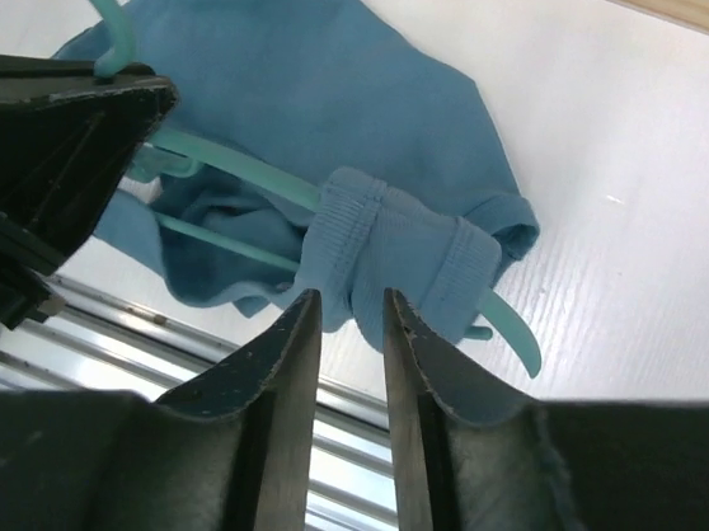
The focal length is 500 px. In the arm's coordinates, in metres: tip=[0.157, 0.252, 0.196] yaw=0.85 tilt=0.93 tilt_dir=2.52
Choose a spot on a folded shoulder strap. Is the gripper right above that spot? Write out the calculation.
Folded shoulder strap: at (395, 252)
Going straight down, the gripper lands at: (368, 287)
Error right in the image ≈ 0.011 m
Error up in the image ≈ 0.013 m
Image right, in the arm's axes = (cos(yaw), sin(yaw)) = (cos(0.85), sin(0.85)) = (0.660, 0.751)
Image up, in the arm's axes = (-sin(yaw), cos(yaw)) = (-0.751, 0.660)
Move = error right · image right + error up · image up = 0.011 · (0.660, 0.751) + 0.013 · (-0.751, 0.660) = (-0.003, 0.017) m
New position = tip + move = (0.157, 0.252) + (-0.003, 0.017) = (0.154, 0.269) m
Distance to move = √((-0.003)² + 0.017²) = 0.017 m
Lined up (within 0.02 m)? 0.017 < 0.02, so yes
